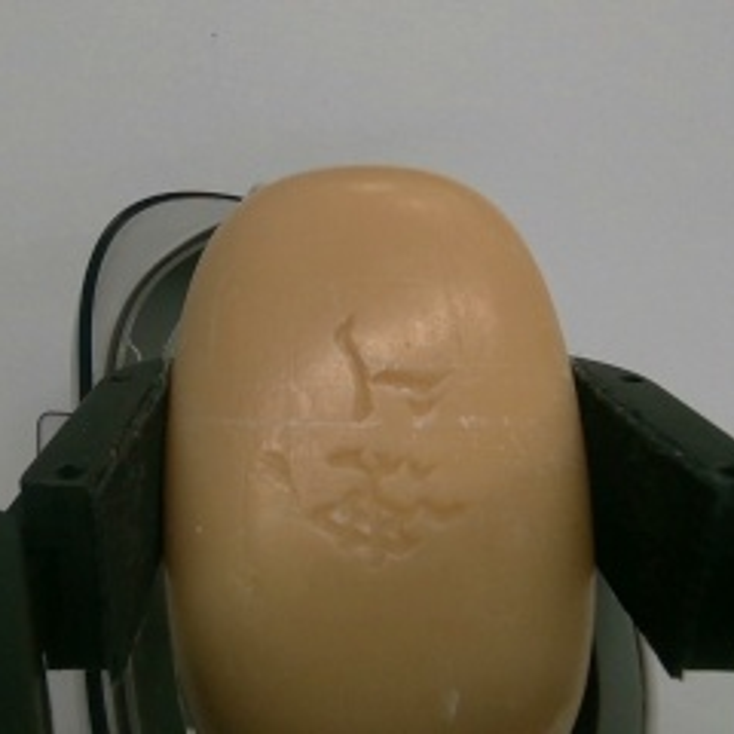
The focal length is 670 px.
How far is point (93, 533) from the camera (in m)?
0.066
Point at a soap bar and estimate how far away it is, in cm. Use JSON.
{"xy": [380, 552], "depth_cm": 7.3}
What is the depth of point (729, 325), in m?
0.190
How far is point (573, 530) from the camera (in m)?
0.079
